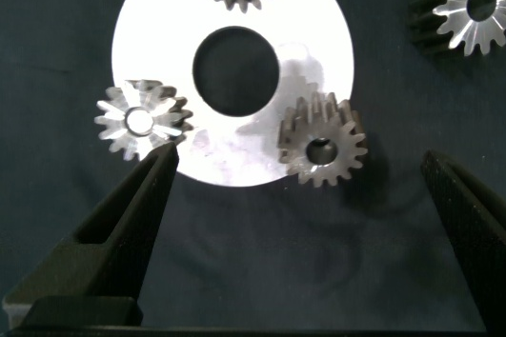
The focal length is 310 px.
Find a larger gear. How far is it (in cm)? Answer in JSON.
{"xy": [139, 120], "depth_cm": 15.3}
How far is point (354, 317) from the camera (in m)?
0.238
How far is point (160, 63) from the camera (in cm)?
17.3
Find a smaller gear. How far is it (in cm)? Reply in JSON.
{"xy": [479, 17], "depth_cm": 15.9}
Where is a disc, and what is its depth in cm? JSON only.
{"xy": [160, 51], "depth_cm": 17.2}
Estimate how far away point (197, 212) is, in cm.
20.8
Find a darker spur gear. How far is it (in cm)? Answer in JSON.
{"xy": [323, 145], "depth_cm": 15.7}
